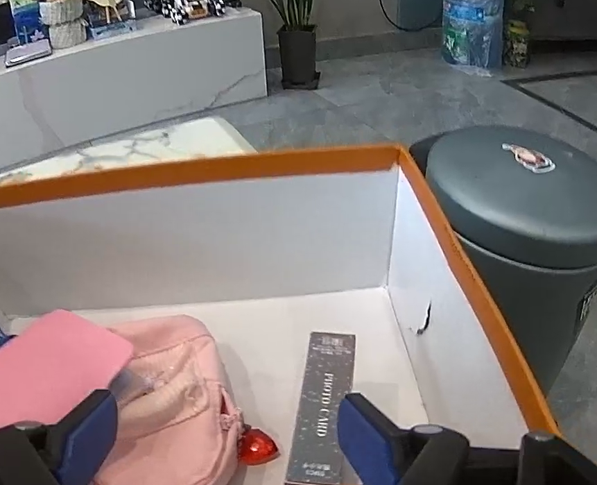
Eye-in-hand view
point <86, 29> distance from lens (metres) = 1.42
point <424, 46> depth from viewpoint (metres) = 2.21
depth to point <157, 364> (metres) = 0.27
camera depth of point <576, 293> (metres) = 0.48
